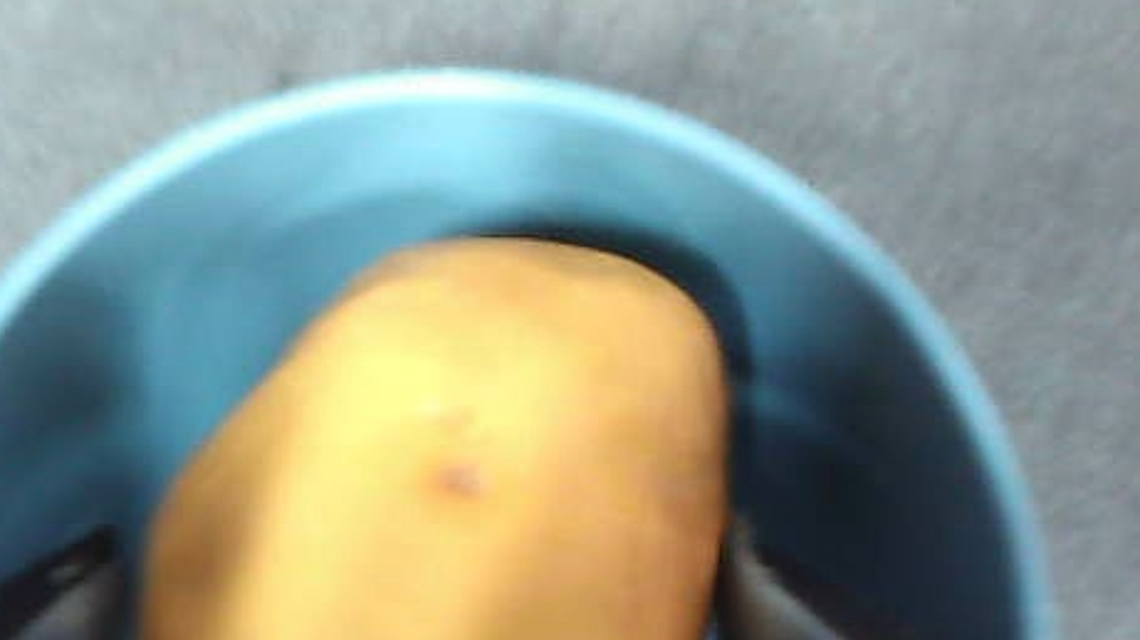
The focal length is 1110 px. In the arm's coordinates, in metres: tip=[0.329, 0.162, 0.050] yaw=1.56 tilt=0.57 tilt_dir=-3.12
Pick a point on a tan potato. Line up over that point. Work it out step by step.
Tan potato: at (451, 497)
Spot straight below the gripper: (419, 557)
Gap right in the image ≈ 0.003 m
Gap up in the image ≈ 0.005 m
Image right, in the arm's axes = (cos(yaw), sin(yaw)) = (cos(1.56), sin(1.56)) = (0.011, 1.000)
Image up, in the arm's axes = (-sin(yaw), cos(yaw)) = (-1.000, 0.011)
Move = gap right · image right + gap up · image up = 0.003 · (0.011, 1.000) + 0.005 · (-1.000, 0.011) = (-0.005, 0.003) m
New position = tip + move = (0.329, 0.162) + (-0.005, 0.003) = (0.324, 0.165) m
Distance to move = √((-0.005)² + 0.003²) = 0.006 m
Lined up before moving (within 0.02 m)? 0.006 < 0.02, so yes
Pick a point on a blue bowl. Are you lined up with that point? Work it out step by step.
Blue bowl: at (354, 174)
Spot straight below the gripper: (419, 557)
Gap right in the image ≈ -0.008 m
Gap up in the image ≈ 0.046 m
Image right, in the arm's axes = (cos(yaw), sin(yaw)) = (cos(1.56), sin(1.56)) = (0.011, 1.000)
Image up, in the arm's axes = (-sin(yaw), cos(yaw)) = (-1.000, 0.011)
Move = gap right · image right + gap up · image up = -0.008 · (0.011, 1.000) + 0.046 · (-1.000, 0.011) = (-0.046, -0.007) m
New position = tip + move = (0.329, 0.162) + (-0.046, -0.007) = (0.283, 0.155) m
Distance to move = √((-0.046)² + (-0.007)²) = 0.047 m
Lined up (within 0.02 m)? 0.047 ≥ 0.02, so no
